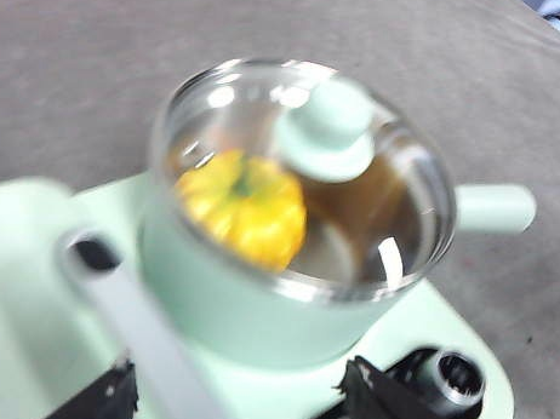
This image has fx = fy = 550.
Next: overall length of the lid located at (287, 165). 6.0in or so.
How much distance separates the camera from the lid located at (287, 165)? Somewhere near 10.4in.
